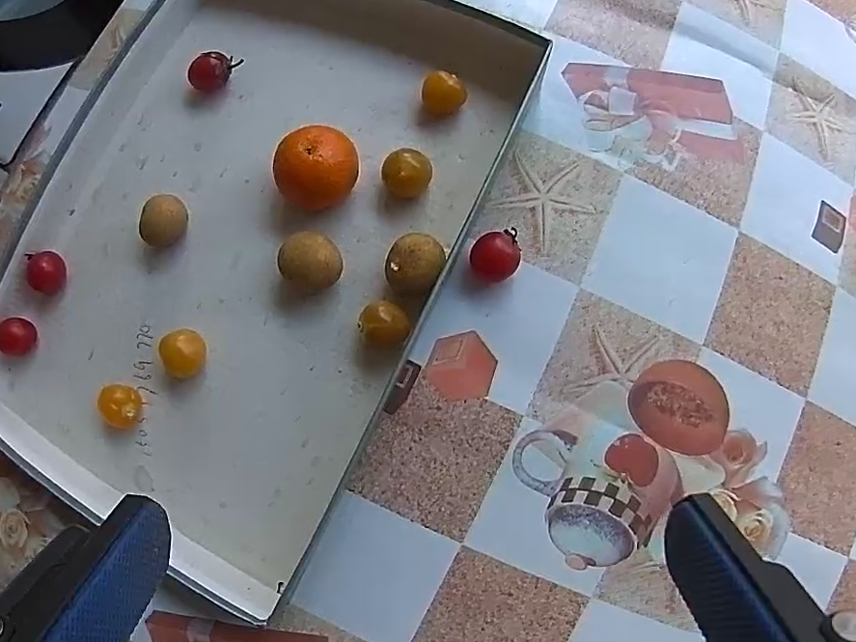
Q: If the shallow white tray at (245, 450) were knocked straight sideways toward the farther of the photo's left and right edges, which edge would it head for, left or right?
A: right
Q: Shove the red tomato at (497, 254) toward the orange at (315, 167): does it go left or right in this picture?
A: left
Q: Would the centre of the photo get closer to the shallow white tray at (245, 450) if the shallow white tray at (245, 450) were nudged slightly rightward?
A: yes
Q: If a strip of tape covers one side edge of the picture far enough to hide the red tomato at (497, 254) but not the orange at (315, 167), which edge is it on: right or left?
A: right
